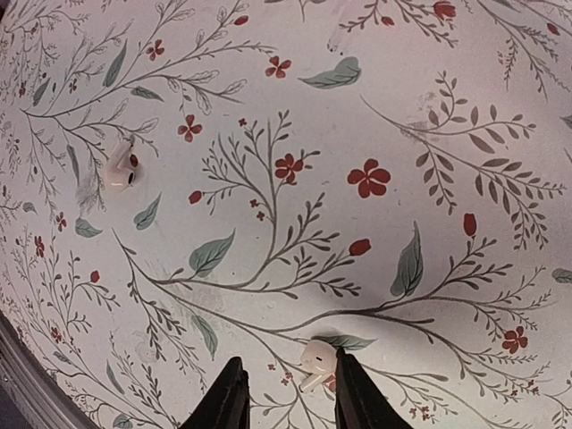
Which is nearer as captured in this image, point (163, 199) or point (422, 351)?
point (422, 351)

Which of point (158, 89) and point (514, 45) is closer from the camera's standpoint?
point (514, 45)

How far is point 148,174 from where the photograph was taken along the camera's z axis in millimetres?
157

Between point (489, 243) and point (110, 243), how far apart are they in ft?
0.673

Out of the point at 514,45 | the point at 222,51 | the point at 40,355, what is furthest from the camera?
the point at 40,355

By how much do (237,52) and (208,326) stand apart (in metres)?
0.143

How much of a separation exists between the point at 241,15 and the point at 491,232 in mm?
162

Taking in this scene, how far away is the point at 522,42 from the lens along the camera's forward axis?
100mm

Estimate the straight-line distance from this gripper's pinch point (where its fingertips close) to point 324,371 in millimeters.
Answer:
44

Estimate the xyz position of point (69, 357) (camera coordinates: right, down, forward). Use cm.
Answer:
(-18.4, 12.3, 19.2)

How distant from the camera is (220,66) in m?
0.143

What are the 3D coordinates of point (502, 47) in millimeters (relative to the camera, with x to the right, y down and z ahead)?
(101, -77, 104)

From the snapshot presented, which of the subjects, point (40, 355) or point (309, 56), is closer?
point (309, 56)

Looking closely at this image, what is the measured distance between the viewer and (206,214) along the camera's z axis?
147mm

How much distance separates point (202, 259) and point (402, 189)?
0.330 ft

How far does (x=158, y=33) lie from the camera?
155 mm

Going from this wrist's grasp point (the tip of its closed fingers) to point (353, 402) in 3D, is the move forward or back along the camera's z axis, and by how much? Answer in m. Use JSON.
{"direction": "back", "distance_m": 0.025}

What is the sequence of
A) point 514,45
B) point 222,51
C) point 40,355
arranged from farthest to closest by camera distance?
point 40,355 → point 222,51 → point 514,45

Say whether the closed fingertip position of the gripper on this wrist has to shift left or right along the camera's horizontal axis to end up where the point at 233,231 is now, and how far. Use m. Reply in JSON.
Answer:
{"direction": "left", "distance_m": 0.027}

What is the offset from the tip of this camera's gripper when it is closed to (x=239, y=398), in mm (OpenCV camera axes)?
(-16, 6, -11)

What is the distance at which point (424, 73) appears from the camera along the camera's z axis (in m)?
0.116

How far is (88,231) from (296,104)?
15.5cm

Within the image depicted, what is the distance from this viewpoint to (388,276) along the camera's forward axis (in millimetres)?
124

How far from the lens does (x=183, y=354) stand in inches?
6.10

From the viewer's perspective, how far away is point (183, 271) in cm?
15.2

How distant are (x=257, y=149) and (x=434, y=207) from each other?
83 mm

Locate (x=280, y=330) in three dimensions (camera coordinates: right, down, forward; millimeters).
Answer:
(-3, 56, 138)
